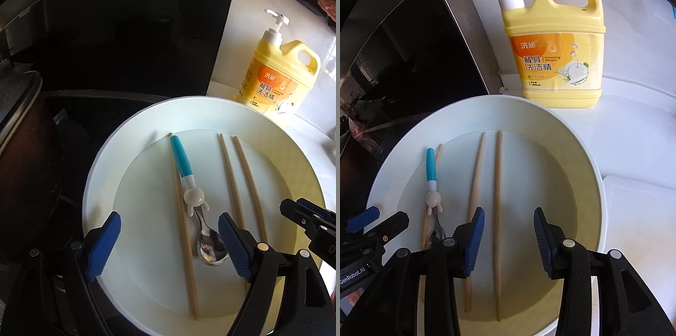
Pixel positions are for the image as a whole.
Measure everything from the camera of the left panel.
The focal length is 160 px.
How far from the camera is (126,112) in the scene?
27.9 cm

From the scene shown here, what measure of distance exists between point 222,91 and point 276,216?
0.289 m

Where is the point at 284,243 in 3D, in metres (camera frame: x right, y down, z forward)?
(0.160, 0.102, 0.156)

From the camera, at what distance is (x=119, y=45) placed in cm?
21.3

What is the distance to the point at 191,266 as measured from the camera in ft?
0.455

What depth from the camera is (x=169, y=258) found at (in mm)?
143

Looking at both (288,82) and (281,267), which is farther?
(288,82)

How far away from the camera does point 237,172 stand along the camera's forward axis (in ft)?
0.671

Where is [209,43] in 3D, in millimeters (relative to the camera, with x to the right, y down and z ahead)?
(66, -199, 190)

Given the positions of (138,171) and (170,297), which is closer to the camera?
(170,297)

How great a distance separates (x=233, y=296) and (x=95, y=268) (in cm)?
15.4

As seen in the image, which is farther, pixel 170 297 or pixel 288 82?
pixel 288 82

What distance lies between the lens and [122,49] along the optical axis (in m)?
0.221

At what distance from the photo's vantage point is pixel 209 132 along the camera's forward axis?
0.236 m

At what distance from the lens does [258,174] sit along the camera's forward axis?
20.8 cm

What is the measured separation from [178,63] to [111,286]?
311 millimetres

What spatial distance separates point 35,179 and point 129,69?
10.25 inches

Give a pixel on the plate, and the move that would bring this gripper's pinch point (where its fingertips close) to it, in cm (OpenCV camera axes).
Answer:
(97, 181), offset (-6.4, -2.8, 0.1)
